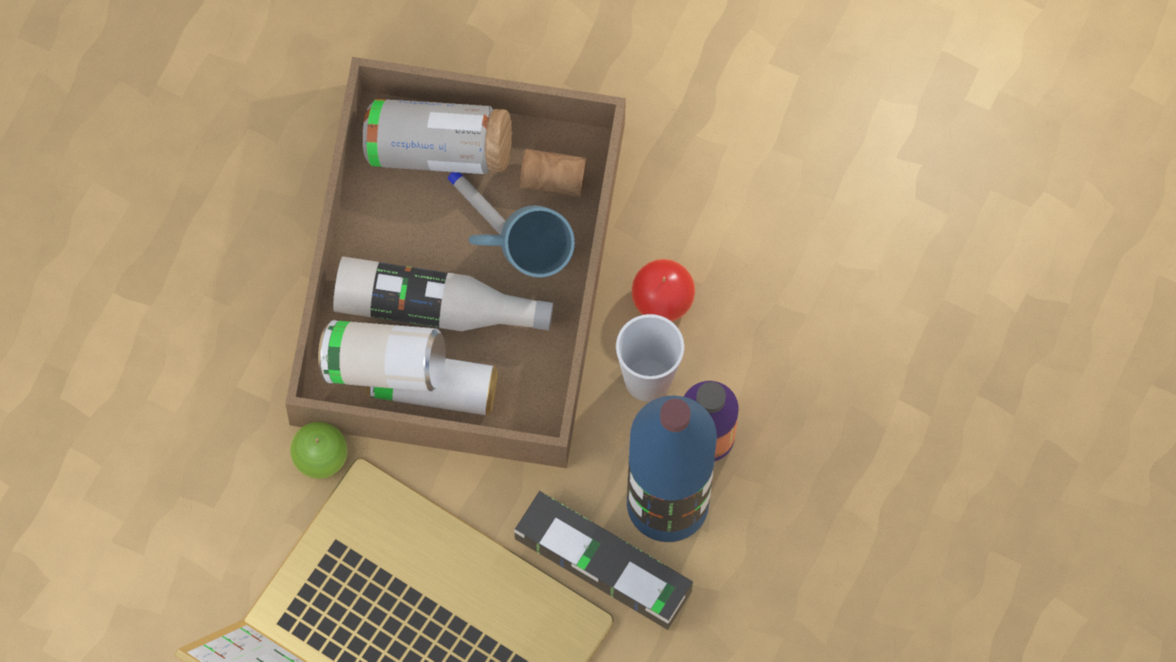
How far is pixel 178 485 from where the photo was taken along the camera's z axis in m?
4.57

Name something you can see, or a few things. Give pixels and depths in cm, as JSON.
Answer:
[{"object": "box", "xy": [603, 559], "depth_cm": 450.6}, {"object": "bottle", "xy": [430, 298], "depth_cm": 457.6}]

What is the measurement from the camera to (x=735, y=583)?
14.895 ft

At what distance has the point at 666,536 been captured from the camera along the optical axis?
4.53m

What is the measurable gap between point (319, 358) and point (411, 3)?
0.47 meters

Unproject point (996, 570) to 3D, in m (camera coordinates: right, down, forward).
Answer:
(0.432, 0.254, 4.546)

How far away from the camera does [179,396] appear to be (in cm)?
460.3

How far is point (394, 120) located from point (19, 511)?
0.58 m

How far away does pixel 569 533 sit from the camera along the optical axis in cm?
451.5

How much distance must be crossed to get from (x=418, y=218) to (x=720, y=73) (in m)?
0.37

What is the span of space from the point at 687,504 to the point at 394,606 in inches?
13.24

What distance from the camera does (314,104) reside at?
471.3cm

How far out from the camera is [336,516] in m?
4.55

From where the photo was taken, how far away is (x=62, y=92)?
4.72 m

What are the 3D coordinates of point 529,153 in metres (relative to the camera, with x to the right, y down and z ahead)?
(-0.063, -0.192, 4.651)
